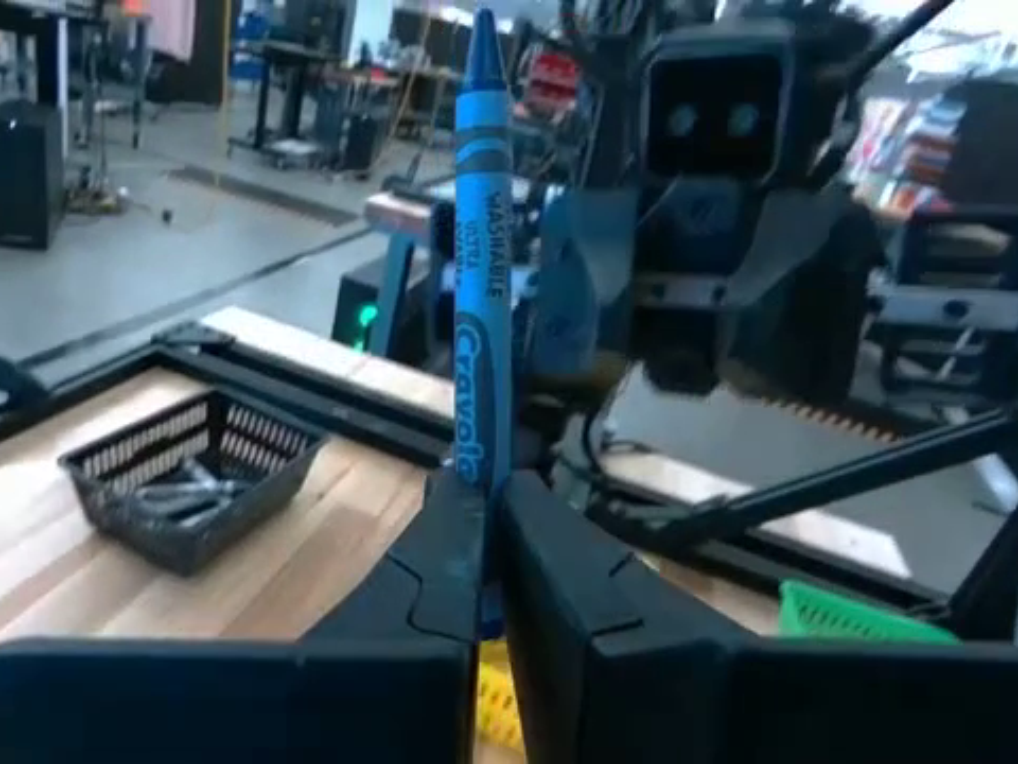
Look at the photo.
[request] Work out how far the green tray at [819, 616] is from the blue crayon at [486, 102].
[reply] About 49.1 cm, straight-line.
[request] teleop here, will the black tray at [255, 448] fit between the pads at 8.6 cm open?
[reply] nope
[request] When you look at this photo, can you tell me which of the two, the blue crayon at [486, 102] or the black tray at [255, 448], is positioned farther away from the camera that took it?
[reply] I'd go with the black tray.
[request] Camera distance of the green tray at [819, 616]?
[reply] 46.6 cm, roughly.
